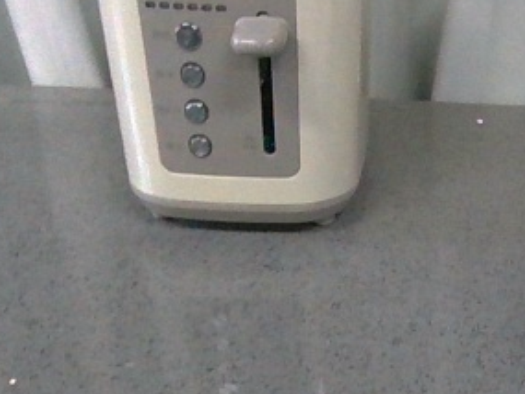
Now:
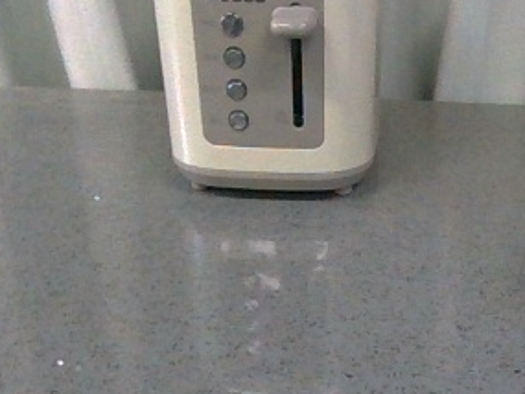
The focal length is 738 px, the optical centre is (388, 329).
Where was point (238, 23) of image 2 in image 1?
[196, 35]
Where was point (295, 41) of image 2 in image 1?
[263, 58]
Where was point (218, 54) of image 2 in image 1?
[173, 70]
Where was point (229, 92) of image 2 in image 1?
[188, 114]
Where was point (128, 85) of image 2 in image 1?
[93, 82]
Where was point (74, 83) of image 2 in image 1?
[35, 78]
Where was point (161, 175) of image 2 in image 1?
[120, 198]
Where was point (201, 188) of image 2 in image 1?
[162, 218]
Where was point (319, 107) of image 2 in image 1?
[293, 131]
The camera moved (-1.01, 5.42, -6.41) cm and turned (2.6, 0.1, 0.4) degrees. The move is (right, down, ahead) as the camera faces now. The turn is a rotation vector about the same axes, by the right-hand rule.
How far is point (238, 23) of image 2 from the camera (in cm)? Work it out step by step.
Same point in image 1: (196, 35)
Lens distortion: small
Corrected for the turn = (196, 35) rotated by (-2.6, -0.1, -0.4) degrees = (196, 74)
Disparity in y = 74 - 23 = 51 px
Pixels from centre = 74 - 329 = -255 px
Depth = (focal length * move down - pixels from centre * move ahead) / disparity = (738 * 5.42 - (-255) * (-6.41)) / 51 = (3999.96 - 1634.55) / 51 = 2365.41 / 51 = 46.4 cm
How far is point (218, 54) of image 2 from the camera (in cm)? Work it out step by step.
Same point in image 1: (173, 70)
Lens distortion: small
Corrected for the turn = (173, 70) rotated by (-2.6, -0.1, -0.4) degrees = (173, 108)
Disparity in y = 108 - 54 = 54 px
Pixels from centre = 108 - 329 = -221 px
Depth = (focal length * move down - pixels from centre * move ahead) / disparity = (738 * 5.42 - (-221) * (-6.41)) / 54 = (3999.96 - 1416.61) / 54 = 2583.35 / 54 = 47.8 cm
